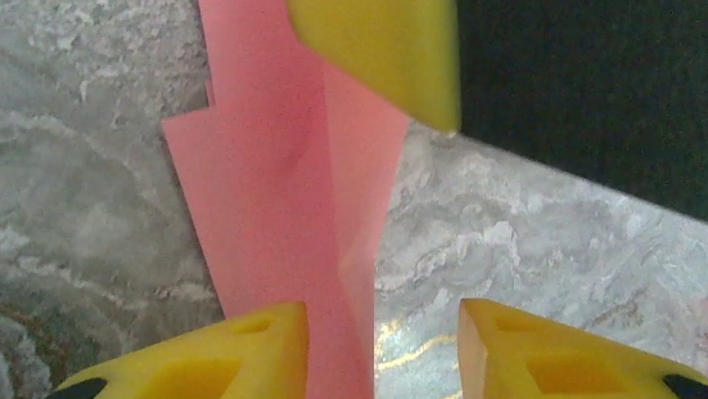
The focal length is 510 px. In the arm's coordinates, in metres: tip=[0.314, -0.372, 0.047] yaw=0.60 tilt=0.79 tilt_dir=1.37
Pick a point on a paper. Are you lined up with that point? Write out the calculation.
Paper: at (285, 166)
Spot straight below the gripper: (311, 299)
Gap right in the picture: about -0.007 m
Gap up in the picture: about 0.030 m
Picture right, in the arm's axes = (cos(yaw), sin(yaw)) = (cos(0.60), sin(0.60)) = (0.825, 0.565)
Picture up, in the arm's axes = (-sin(yaw), cos(yaw)) = (-0.565, 0.825)
Move = gap right * picture right + gap up * picture up = -0.007 * (0.825, 0.565) + 0.030 * (-0.565, 0.825) = (-0.023, 0.021) m
New position = tip + move = (0.314, -0.372) + (-0.023, 0.021) = (0.291, -0.351) m
Distance to move = sqrt((-0.023)^2 + 0.021^2) = 0.031 m
Lined up (within 0.02 m)? 0.031 >= 0.02, so no
